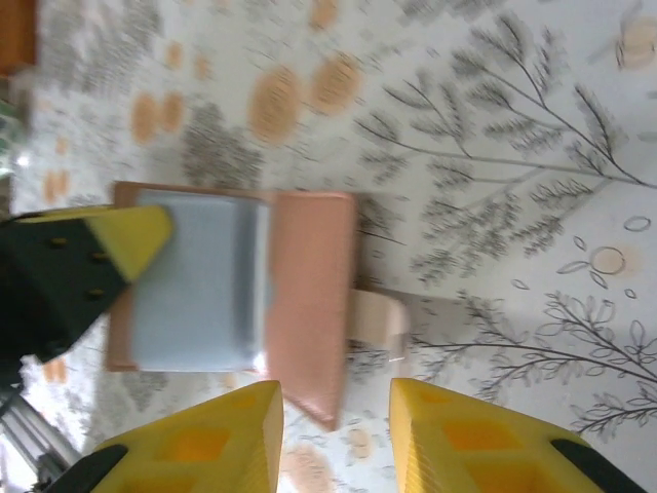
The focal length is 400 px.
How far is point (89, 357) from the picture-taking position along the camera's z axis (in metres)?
0.385

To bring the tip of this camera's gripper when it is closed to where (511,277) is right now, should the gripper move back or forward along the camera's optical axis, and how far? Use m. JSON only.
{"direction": "forward", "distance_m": 0.052}

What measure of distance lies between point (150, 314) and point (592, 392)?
202 mm

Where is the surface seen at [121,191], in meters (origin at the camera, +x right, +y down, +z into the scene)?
(-0.112, -0.029, 0.213)

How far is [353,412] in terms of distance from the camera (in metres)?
0.191

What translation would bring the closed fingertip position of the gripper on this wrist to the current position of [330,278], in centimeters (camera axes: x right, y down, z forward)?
(-0.2, -2.1, 8.4)

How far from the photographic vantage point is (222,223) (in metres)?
0.219

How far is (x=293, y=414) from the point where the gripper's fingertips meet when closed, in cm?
13.6

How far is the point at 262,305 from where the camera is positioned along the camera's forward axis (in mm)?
218

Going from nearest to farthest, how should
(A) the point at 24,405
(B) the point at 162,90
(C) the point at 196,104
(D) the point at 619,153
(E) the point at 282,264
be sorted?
(D) the point at 619,153 < (E) the point at 282,264 < (C) the point at 196,104 < (B) the point at 162,90 < (A) the point at 24,405

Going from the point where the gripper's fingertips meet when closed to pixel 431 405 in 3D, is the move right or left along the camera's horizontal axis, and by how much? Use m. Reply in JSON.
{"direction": "right", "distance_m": 0.018}

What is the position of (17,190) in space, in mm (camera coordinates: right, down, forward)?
(-412, -73, 520)

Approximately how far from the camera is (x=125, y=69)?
328mm

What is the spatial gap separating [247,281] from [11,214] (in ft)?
1.658

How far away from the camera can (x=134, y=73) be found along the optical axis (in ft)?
1.043

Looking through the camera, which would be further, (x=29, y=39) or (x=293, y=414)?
(x=29, y=39)

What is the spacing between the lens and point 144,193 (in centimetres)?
21.2

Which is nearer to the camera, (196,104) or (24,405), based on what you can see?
(196,104)

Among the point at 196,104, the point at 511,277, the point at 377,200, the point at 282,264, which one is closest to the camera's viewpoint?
the point at 511,277

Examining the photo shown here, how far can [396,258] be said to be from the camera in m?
0.175

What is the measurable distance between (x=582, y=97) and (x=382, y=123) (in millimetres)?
77

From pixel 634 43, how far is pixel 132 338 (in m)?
0.247

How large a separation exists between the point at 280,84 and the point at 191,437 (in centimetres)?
19.0

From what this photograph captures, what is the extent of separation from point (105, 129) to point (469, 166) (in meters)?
0.331

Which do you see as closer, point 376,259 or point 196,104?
point 376,259

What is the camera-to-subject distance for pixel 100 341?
369mm

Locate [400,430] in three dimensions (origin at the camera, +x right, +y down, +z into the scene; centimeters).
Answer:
(1.4, 3.7, 8.1)
